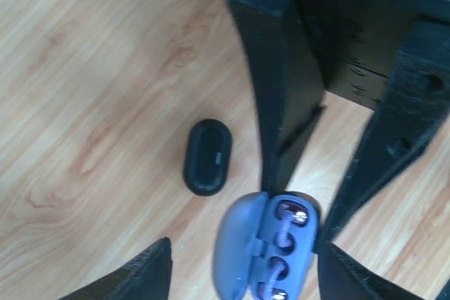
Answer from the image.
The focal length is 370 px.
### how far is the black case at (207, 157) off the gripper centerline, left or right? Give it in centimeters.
Looks like 3.3 cm to the left.

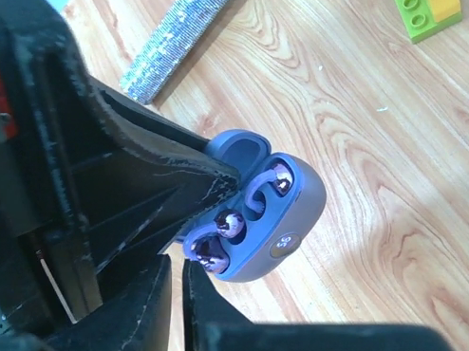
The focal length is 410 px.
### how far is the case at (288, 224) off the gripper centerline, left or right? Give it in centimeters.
Looks like 4.4 cm to the right.

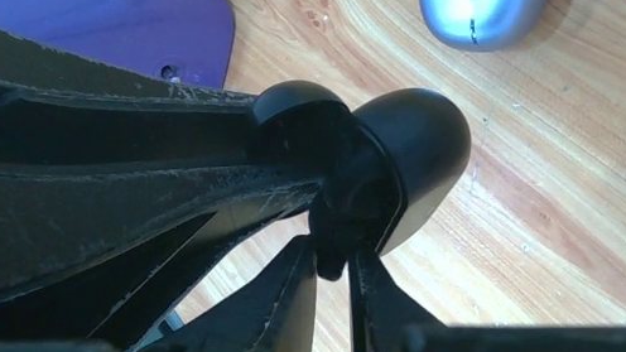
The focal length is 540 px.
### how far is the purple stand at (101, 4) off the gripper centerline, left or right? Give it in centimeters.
Looks like 11.9 cm to the left.

